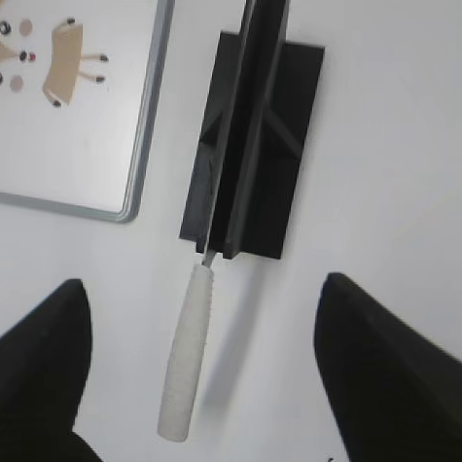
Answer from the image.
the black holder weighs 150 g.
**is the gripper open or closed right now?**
it's open

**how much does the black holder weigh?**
the black holder weighs 150 g.

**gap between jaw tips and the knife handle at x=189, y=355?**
100 mm

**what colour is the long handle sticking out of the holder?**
the handle is white.

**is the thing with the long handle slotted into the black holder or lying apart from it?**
it's slotted into the black holder.

